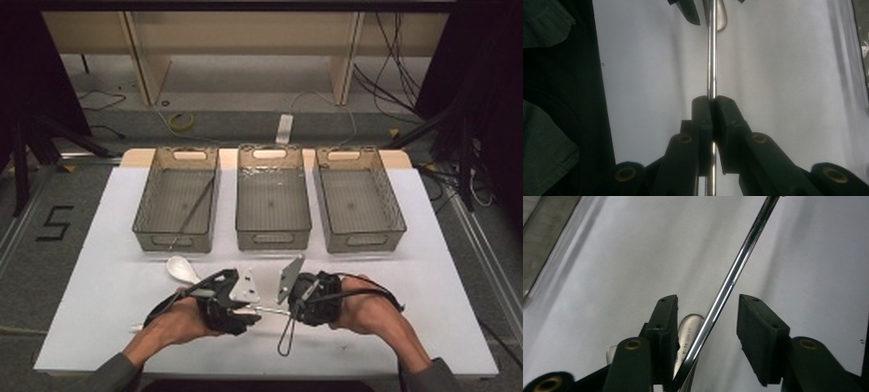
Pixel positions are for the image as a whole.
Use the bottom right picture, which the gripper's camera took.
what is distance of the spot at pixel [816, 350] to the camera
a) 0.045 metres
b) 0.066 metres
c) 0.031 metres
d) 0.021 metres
b
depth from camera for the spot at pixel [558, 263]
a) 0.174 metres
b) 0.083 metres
a
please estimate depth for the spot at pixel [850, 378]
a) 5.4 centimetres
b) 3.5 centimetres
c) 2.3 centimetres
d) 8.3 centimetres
a
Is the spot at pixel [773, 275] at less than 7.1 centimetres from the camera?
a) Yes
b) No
b
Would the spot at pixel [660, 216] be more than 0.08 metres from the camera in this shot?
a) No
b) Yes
b
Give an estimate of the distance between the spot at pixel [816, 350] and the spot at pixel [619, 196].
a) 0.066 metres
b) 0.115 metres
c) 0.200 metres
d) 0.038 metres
c
